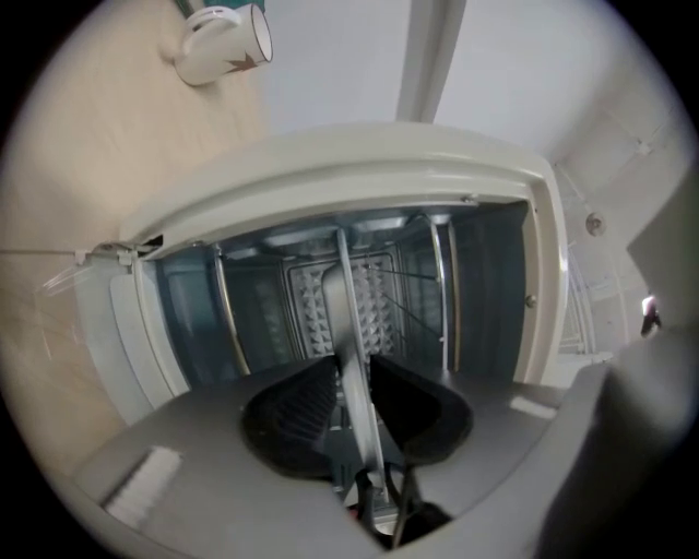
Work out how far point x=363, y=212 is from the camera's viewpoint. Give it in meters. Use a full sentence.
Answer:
The distance from the camera to point x=363, y=212 is 0.070 m.
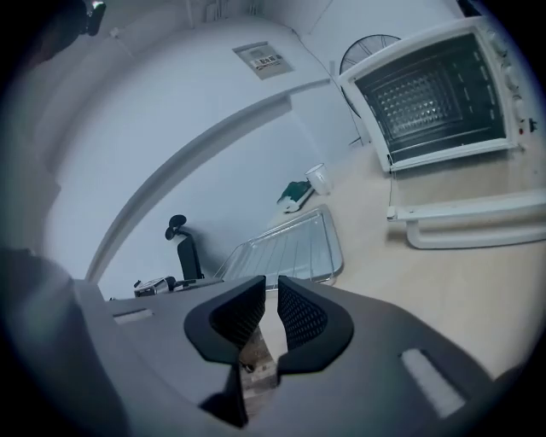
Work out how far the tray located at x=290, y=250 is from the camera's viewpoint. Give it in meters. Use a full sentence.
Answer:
The distance from the camera to the tray located at x=290, y=250 is 0.296 m.
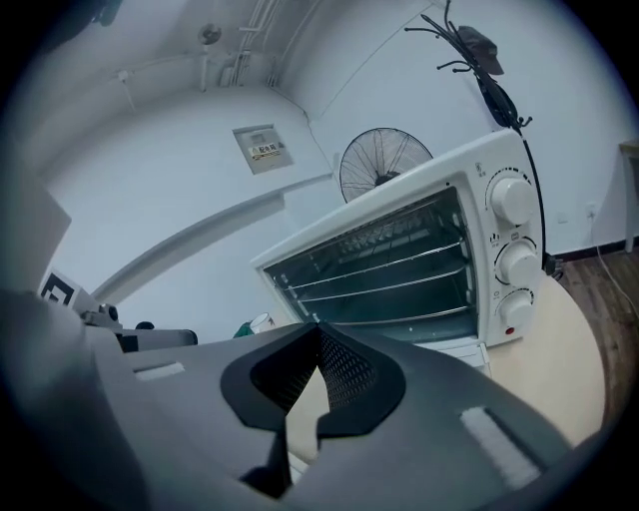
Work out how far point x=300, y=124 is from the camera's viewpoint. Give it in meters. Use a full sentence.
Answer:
The distance from the camera to point x=300, y=124 is 1.418 m.
